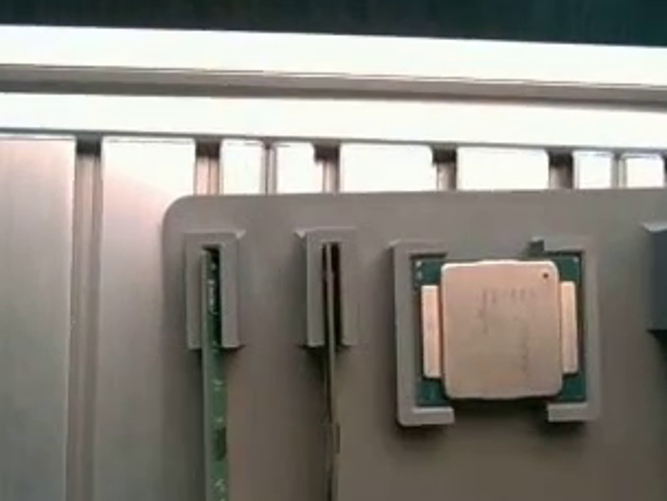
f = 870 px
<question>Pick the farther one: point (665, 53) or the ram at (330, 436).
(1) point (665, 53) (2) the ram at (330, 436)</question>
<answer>1</answer>
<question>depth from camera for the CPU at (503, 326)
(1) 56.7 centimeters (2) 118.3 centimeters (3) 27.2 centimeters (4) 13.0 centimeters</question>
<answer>3</answer>
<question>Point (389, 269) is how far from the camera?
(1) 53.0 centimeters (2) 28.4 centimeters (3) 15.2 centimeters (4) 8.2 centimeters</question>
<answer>2</answer>
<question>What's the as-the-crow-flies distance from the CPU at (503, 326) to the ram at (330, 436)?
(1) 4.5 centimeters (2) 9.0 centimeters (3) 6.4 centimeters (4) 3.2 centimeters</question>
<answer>3</answer>
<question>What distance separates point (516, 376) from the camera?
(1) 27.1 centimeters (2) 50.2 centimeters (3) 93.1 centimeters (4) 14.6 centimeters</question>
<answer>1</answer>
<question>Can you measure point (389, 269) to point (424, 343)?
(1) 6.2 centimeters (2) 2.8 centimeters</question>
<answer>2</answer>
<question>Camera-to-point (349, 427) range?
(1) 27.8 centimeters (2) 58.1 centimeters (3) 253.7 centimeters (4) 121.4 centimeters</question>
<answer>1</answer>
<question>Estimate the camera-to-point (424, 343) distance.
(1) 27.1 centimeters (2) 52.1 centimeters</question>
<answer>1</answer>
